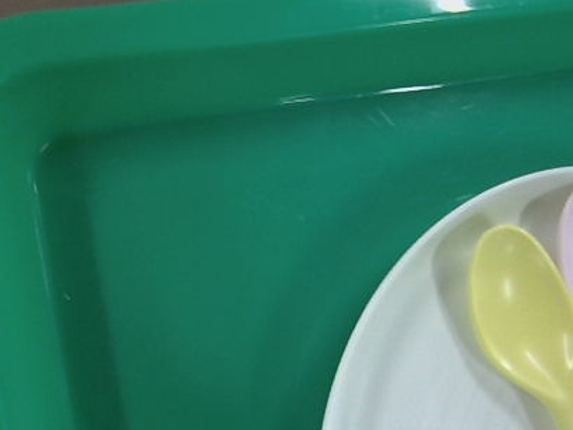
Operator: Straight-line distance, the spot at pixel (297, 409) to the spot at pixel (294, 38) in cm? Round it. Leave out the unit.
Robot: 11
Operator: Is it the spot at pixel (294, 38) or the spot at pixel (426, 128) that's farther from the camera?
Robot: spot at pixel (426, 128)
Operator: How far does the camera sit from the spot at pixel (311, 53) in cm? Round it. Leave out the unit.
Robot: 19
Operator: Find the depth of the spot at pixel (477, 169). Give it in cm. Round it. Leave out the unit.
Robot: 22
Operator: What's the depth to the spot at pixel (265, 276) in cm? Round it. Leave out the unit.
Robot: 20
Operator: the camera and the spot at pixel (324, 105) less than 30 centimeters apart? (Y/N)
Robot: Y
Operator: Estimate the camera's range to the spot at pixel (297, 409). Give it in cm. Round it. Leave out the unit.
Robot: 20
